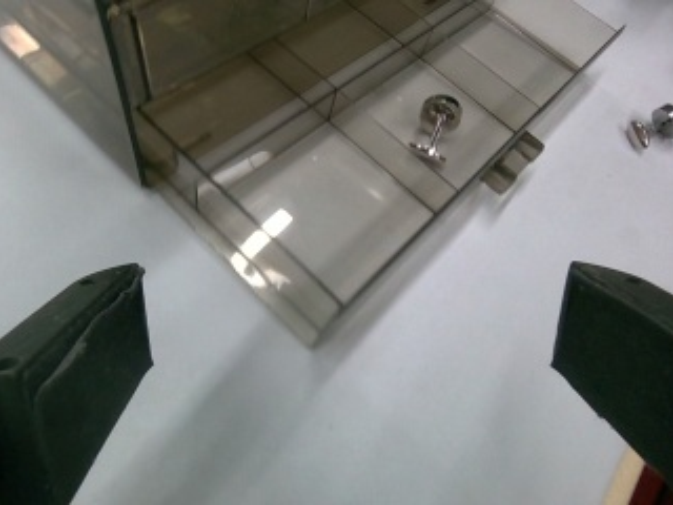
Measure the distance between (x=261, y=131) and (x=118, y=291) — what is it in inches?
5.06

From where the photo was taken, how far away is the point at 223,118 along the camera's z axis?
0.189m

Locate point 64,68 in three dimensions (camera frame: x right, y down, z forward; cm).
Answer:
(-9.0, -6.1, 14.5)

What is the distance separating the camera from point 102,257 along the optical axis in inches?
5.95

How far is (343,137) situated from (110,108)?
0.097 m

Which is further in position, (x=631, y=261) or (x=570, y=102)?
(x=570, y=102)

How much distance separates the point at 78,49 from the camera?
0.126 meters

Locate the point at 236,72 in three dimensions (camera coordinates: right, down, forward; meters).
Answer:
(-0.045, -0.080, 0.201)

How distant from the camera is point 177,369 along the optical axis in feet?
0.461

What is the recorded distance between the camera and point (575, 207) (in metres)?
0.213

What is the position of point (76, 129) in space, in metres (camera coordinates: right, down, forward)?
(-0.102, -0.048, 0.173)

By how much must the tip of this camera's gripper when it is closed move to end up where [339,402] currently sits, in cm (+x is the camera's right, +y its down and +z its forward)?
(-0.1, 4.1, 3.4)

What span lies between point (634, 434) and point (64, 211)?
0.561 ft

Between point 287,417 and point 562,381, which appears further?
point 562,381

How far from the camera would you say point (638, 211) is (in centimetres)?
22.1

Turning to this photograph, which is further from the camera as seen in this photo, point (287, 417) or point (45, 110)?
point (45, 110)

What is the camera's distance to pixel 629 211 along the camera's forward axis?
8.66 inches

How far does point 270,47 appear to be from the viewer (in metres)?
0.213

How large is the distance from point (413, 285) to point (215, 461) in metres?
0.092

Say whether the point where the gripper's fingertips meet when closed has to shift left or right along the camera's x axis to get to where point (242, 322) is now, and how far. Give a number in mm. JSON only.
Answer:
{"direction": "left", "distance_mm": 34}

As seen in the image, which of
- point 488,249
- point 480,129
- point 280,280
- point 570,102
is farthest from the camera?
point 570,102

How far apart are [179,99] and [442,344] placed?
12.4 cm

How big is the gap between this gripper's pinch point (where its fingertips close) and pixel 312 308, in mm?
36

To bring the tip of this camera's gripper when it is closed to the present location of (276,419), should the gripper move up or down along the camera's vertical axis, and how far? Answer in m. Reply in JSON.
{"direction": "down", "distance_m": 0.044}

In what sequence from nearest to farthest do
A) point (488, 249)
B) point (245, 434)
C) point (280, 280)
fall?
point (245, 434) < point (280, 280) < point (488, 249)

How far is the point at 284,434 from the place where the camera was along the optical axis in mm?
139
